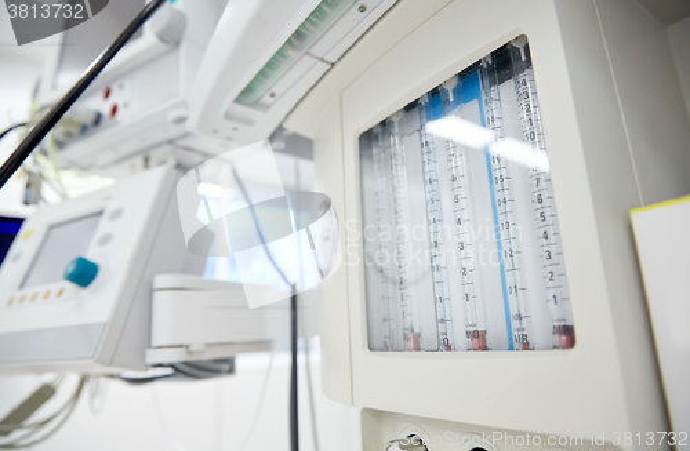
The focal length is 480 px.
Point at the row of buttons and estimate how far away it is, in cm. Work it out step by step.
Pixel: (35, 297)
Opposite edges: (7, 302), (64, 291)
Size in the image = sqrt((64 - 7)**2 + (302 - 291)**2) = 58 px
True size ~ 7.5 cm
Distance from the camera = focal length * true size / size in the image = 480 * 7.5 / 58 = 62.1 cm
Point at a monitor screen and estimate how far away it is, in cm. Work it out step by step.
Pixel: (61, 250)
Opposite edges: (25, 287), (101, 211)
Size in the image = sqrt((101 - 25)**2 + (287 - 211)**2) = 107 px
True size ~ 15.0 cm
Distance from the camera = focal length * true size / size in the image = 480 * 15.0 / 107 = 67.3 cm
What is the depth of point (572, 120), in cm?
34.6
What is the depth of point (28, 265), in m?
0.673
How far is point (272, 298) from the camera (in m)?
0.607
